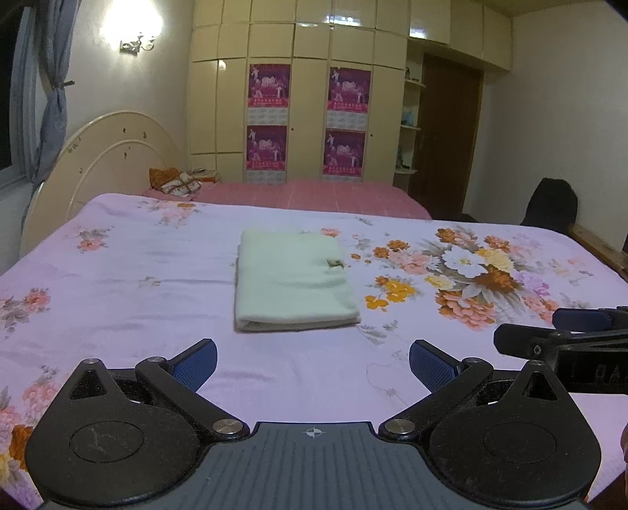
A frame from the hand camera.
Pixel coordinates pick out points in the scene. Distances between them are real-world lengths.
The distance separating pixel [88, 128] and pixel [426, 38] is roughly 2.92 metres.
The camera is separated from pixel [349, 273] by 0.57 metres.
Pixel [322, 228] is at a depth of 0.74 metres.
